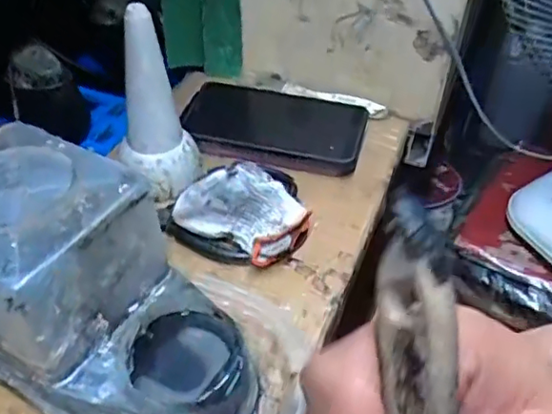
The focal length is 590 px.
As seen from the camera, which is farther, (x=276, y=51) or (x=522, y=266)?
(x=522, y=266)

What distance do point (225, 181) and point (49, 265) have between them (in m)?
0.149

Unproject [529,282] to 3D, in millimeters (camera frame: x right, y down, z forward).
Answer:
(281, 84, 657)

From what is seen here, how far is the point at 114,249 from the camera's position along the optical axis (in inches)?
12.52

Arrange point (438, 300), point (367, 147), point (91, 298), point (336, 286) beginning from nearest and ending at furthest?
point (438, 300) → point (91, 298) → point (336, 286) → point (367, 147)

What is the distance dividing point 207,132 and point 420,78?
199 millimetres

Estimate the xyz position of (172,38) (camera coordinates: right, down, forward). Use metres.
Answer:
(-0.105, -0.171, 0.602)

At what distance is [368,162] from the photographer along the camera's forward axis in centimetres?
51.2

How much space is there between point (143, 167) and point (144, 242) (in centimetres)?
13.1

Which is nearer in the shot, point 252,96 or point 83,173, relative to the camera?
point 83,173

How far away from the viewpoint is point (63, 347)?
1.001 ft

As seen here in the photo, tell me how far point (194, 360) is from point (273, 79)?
1.074 feet

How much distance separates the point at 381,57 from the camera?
53.8 cm

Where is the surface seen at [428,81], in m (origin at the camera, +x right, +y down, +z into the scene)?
(0.138, -0.113, 0.536)

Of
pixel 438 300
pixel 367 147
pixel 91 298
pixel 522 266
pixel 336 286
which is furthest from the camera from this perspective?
pixel 522 266

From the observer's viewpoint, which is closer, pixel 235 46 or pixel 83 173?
pixel 83 173

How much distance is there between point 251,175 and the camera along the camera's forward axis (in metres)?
0.412

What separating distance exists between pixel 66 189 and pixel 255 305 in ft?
0.482

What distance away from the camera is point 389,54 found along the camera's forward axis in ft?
1.748

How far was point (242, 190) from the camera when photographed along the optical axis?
403 mm

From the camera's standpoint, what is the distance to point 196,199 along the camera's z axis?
0.415 metres

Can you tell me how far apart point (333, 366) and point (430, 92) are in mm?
443

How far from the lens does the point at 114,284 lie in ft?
1.078
